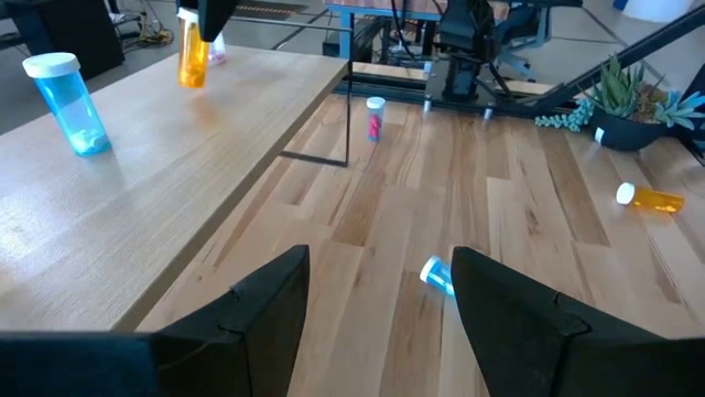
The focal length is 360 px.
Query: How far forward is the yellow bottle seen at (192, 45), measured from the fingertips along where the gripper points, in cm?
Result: Still 21.8 cm.
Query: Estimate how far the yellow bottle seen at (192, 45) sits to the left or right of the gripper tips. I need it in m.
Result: 0.144 m left, roughly.
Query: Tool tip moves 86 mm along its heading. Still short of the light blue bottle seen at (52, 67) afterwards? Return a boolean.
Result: True
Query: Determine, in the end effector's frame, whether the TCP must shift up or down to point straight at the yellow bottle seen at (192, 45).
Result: In the tool frame, the vertical direction toward the yellow bottle seen at (192, 45) is up.
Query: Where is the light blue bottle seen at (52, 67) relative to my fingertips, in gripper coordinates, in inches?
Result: The fingertips will meet the light blue bottle seen at (52, 67) after a gripper-frame move of 7.4 in left, 2.3 in up and 4.9 in forward.
